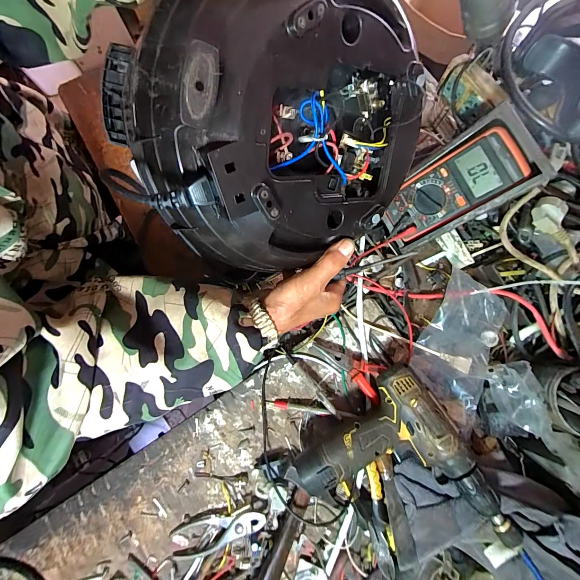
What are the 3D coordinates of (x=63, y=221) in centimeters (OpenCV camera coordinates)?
(-29.1, -9.0, 39.0)

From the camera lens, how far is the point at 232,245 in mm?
286

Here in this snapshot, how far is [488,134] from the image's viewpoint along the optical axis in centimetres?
39.7

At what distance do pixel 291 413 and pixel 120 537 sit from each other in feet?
0.922

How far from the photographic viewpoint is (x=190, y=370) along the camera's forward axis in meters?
0.309

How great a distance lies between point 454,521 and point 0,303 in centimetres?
53.9

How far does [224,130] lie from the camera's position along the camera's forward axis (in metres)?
0.211

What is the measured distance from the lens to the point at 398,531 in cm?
42.5

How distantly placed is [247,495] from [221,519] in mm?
44

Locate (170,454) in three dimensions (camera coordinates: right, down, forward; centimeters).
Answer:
(-17.1, 22.9, 46.5)

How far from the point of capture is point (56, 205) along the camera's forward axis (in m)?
0.383

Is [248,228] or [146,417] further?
[146,417]

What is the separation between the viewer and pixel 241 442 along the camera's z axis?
46.5 cm

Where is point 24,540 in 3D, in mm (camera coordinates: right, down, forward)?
(-365, 338, 456)

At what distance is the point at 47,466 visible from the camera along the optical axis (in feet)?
0.907

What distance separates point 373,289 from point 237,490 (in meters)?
0.343

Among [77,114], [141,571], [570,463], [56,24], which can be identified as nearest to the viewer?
[56,24]

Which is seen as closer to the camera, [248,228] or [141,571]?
[248,228]

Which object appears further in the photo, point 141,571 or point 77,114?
point 77,114

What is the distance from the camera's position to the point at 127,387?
1.015ft

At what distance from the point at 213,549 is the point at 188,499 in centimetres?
6.8

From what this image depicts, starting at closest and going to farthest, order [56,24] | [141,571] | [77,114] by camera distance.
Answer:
[56,24]
[141,571]
[77,114]

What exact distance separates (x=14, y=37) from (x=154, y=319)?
0.288 metres
